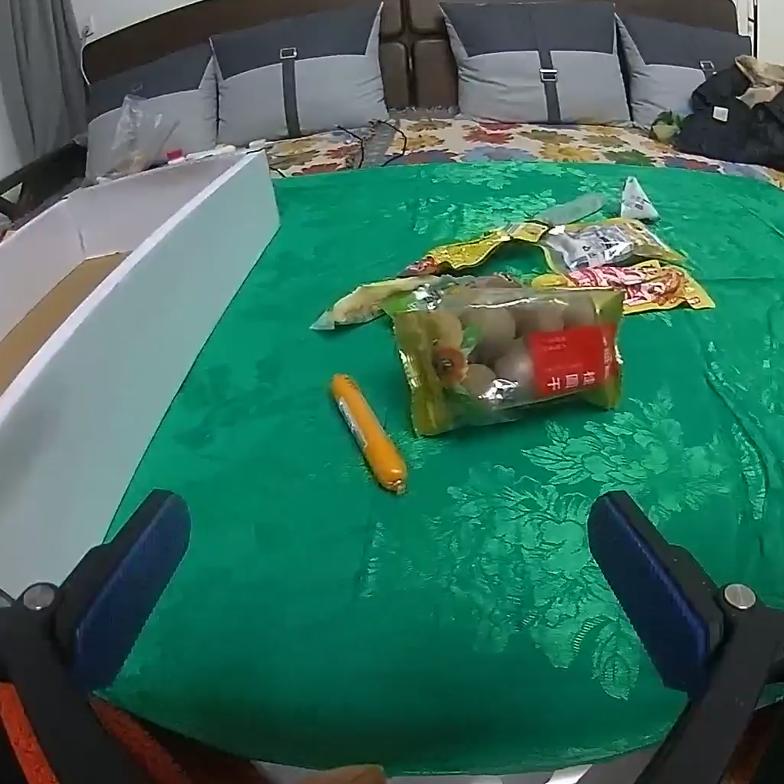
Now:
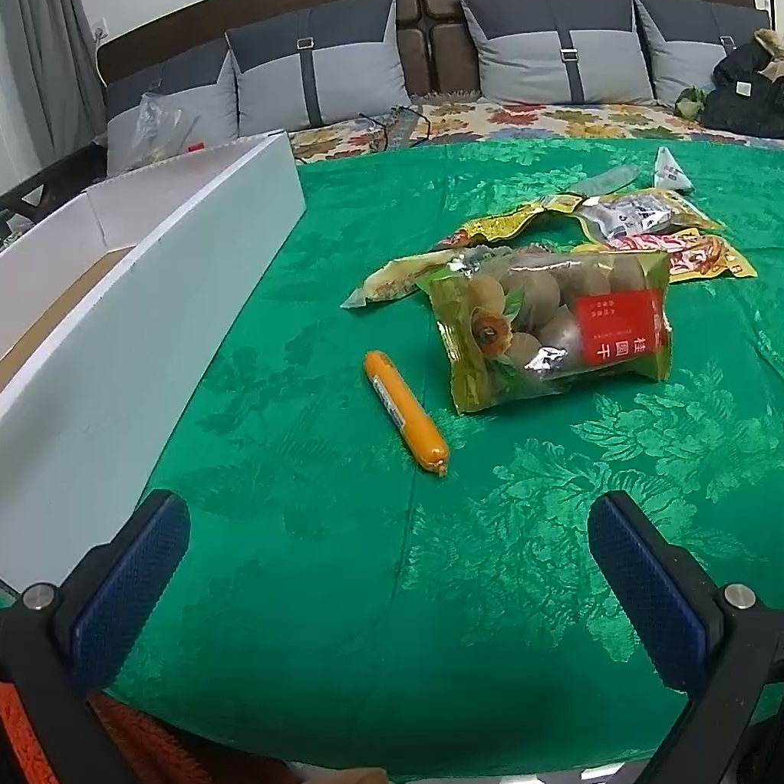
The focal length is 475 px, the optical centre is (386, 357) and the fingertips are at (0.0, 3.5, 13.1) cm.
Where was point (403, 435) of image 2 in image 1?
[365, 455]
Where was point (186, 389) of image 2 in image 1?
[162, 403]
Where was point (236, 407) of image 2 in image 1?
[208, 423]
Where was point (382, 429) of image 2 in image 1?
[345, 448]
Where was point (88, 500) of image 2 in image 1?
[69, 508]
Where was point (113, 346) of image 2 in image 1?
[100, 364]
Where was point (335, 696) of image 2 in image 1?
[303, 695]
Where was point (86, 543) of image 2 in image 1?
[80, 547]
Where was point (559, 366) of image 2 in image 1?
[512, 396]
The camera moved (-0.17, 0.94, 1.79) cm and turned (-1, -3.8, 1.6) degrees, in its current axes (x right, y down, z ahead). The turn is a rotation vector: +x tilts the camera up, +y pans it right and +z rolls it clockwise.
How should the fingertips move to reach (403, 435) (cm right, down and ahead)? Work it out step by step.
Same point in image 1: (365, 455)
Lens distortion: too large to triangulate
Depth by eye ≈ 23.2 cm
Right of the camera = (x - centre x) · depth / focal length = (403 - 386) · 23.2 / 475 = 0.8 cm
Down from the camera = (y - centre y) · depth / focal length = (435 - 357) · 23.2 / 475 = 3.8 cm
From the fingertips = (right, down, depth) - fingertips = (0.8, 3.8, 23.2) - (0.0, 3.5, 13.1) = (0.8, 0.3, 10.1) cm
Between the fingers? no
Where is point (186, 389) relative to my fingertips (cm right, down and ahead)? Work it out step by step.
Same point in image 1: (162, 403)
Lens distortion: too large to triangulate
Depth by eye ≈ 29.1 cm
Right of the camera ≈ -13.1 cm
Down from the camera ≈ 2.1 cm
From the fingertips = (right, down, depth) - fingertips = (-13.1, 2.1, 29.1) - (0.0, 3.5, 13.1) = (-13.1, -1.4, 16.0) cm
Between the fingers? no
